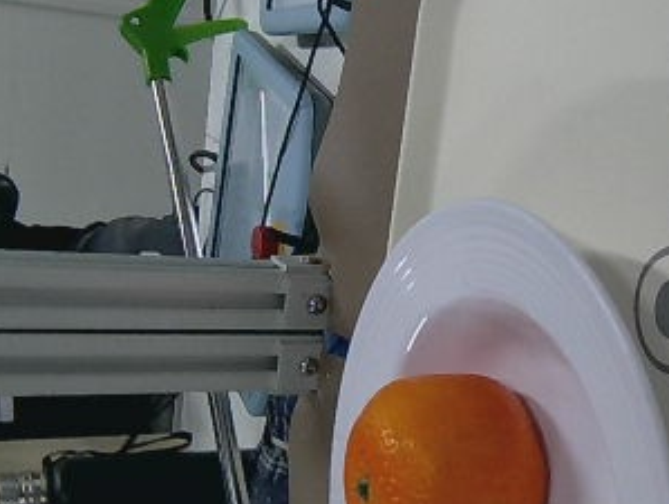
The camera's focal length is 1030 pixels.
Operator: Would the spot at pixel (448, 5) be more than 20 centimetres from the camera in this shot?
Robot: yes
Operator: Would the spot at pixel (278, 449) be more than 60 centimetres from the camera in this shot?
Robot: yes
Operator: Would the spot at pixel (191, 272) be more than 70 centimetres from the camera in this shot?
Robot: no
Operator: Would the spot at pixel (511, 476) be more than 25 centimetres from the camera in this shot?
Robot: yes
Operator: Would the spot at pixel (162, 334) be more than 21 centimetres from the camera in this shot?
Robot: yes
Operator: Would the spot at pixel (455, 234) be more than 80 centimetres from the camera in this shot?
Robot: no
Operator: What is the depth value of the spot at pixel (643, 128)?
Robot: approx. 29.4 centimetres
